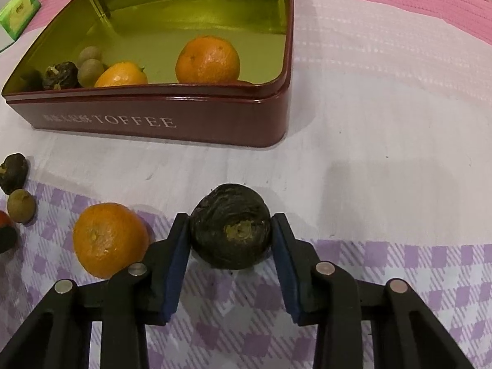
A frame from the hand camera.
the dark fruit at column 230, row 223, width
~0.035 m
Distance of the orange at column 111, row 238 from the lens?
~0.105 m
